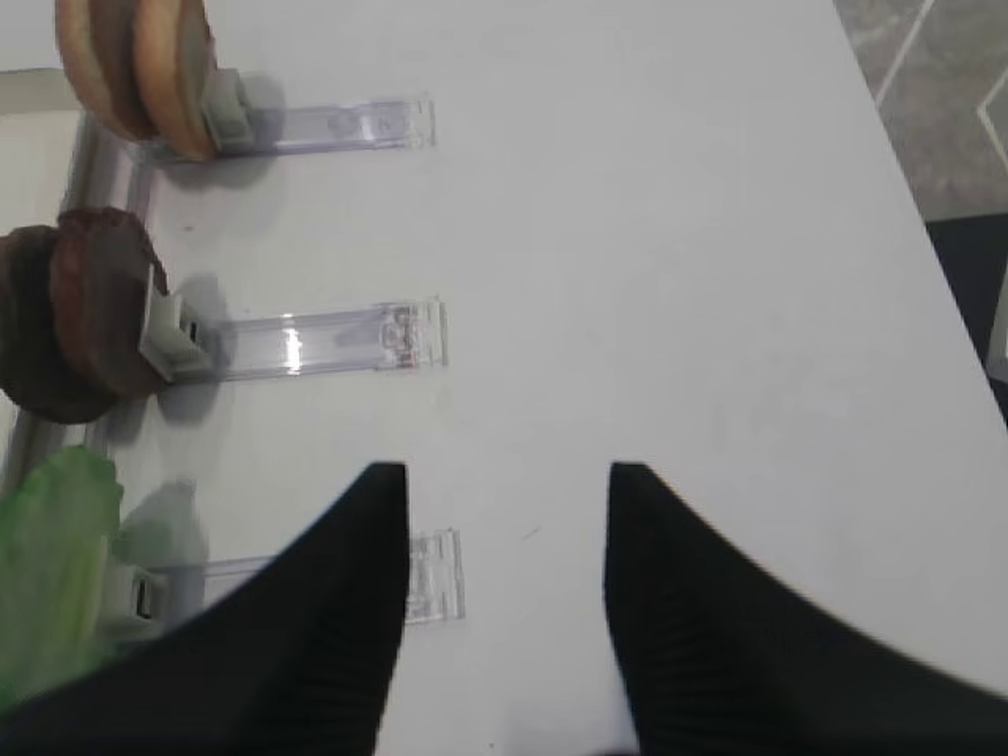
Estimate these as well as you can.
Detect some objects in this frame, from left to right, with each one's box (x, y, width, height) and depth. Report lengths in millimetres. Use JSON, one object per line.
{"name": "brown toy patty", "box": [0, 227, 115, 197], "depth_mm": 329}
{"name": "green toy lettuce", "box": [0, 447, 123, 265], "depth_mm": 280}
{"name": "brown toy patty", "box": [49, 208, 118, 190], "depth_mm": 334}
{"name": "clear plastic strip", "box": [148, 96, 287, 68], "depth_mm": 474}
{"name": "clear plastic strip", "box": [151, 529, 314, 98], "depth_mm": 349}
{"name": "clear plastic strip", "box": [176, 299, 271, 84], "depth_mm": 409}

